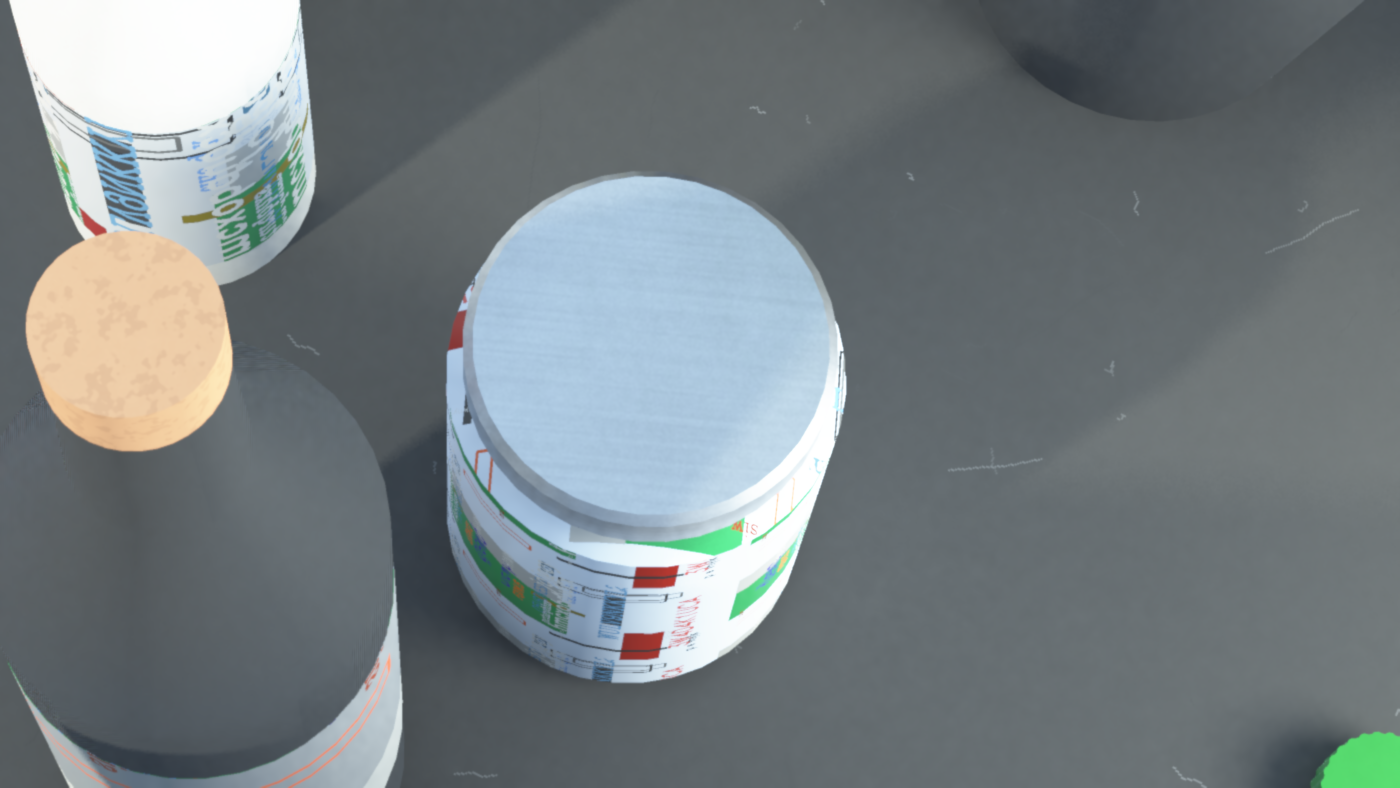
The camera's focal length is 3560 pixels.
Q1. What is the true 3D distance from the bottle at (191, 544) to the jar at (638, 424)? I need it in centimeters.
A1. Going straight from the bottle at (191, 544) to the jar at (638, 424) covers 14.5 cm.

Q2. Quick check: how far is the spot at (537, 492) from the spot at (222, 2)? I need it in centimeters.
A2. The spot at (537, 492) and the spot at (222, 2) are 12.3 cm apart.

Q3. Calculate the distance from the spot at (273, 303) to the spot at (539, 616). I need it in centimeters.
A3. The direct distance between the spot at (273, 303) and the spot at (539, 616) works out to 11.8 cm.

